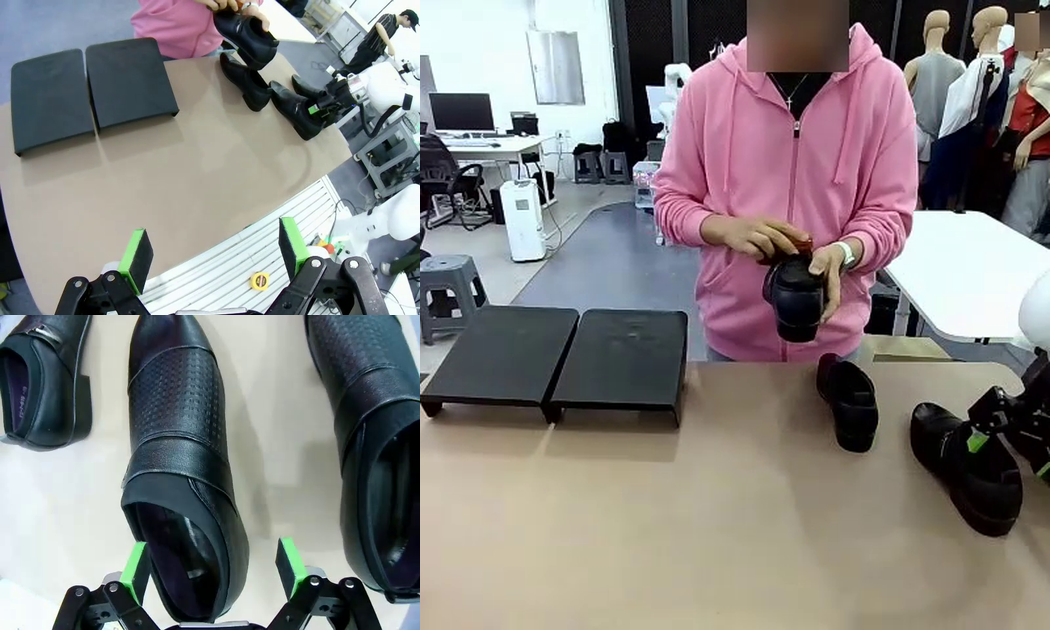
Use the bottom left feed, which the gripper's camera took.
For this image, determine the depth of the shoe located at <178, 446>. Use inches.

Approximately 5.2 inches

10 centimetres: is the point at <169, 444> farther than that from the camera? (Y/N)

Y

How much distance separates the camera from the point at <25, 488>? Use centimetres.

Approximately 32.8 centimetres

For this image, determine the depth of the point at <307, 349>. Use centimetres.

Approximately 16.5 centimetres

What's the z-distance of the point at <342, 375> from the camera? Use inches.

Approximately 4.5 inches

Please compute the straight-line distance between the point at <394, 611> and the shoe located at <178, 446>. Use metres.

Approximately 0.308 metres

